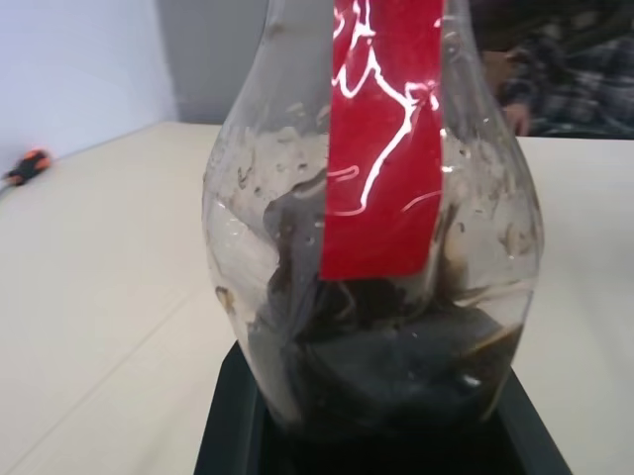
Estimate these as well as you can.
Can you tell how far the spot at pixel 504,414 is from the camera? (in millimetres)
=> Roughly 66 millimetres.
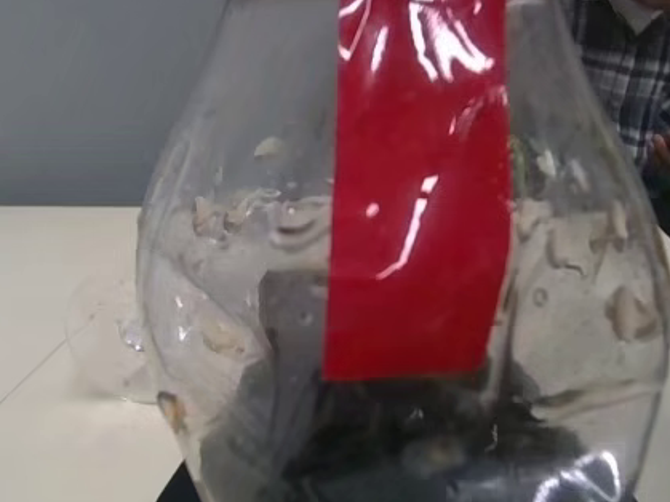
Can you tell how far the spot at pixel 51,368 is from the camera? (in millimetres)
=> Roughly 336 millimetres.
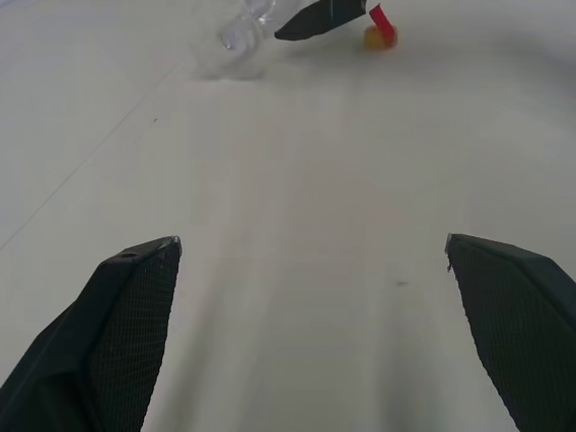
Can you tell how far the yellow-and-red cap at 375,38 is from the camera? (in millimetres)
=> Roughly 373 millimetres.
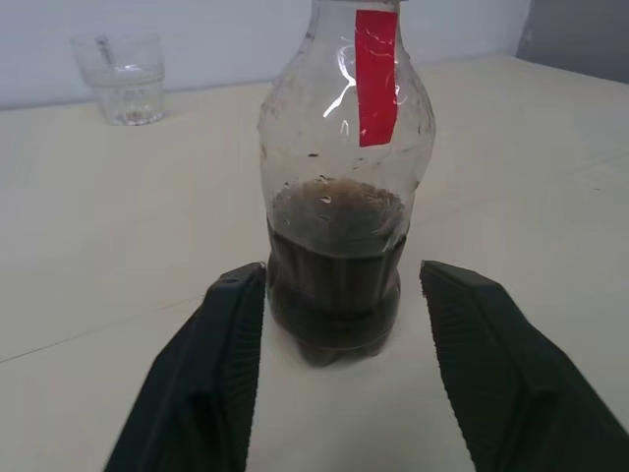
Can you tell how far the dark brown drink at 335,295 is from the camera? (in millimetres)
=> Roughly 155 millimetres.
